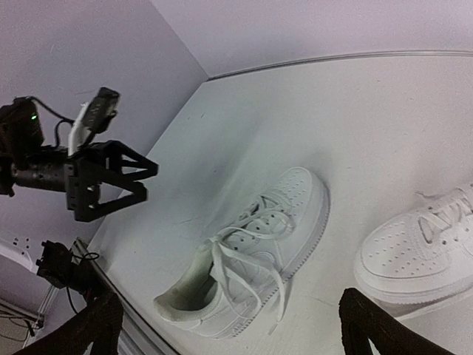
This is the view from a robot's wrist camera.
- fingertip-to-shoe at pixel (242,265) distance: 18.7 centimeters.
